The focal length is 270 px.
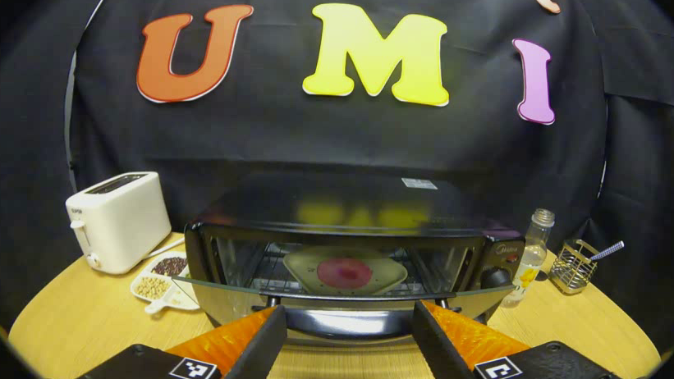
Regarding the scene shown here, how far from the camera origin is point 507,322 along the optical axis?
0.969 ft

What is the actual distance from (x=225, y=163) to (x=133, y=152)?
26.8cm

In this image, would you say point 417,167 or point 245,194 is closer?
point 245,194

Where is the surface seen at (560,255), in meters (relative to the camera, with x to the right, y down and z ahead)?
(0.464, 0.153, 0.383)

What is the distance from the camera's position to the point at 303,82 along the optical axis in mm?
527

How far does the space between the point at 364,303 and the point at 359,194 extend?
0.186m

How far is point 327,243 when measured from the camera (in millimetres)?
205

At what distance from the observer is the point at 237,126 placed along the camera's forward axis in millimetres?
533

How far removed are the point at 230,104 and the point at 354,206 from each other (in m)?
0.426

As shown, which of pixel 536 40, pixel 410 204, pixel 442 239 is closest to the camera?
pixel 442 239

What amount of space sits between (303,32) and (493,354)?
0.661 metres

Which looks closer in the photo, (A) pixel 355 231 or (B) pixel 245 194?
(A) pixel 355 231

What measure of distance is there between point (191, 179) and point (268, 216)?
427 millimetres

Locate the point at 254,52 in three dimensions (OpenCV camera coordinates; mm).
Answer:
(-189, -352, 496)

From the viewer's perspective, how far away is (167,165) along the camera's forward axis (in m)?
0.529

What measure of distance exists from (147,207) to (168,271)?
0.154m

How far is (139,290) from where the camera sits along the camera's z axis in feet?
0.985

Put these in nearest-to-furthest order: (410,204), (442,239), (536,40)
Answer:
(442,239), (410,204), (536,40)

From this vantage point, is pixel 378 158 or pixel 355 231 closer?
pixel 355 231

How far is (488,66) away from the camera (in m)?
0.507

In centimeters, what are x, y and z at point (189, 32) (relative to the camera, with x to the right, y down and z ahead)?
(-36.7, -43.8, 45.2)

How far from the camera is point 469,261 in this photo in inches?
8.73

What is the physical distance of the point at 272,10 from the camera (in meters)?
0.471
